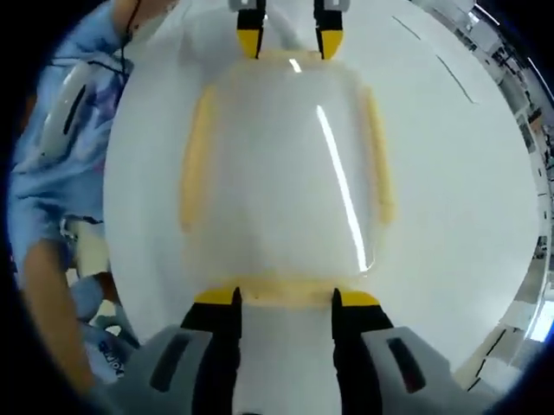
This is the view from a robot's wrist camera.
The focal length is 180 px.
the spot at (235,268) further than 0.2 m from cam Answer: no
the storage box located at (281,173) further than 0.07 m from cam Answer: yes
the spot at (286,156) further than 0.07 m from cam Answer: yes
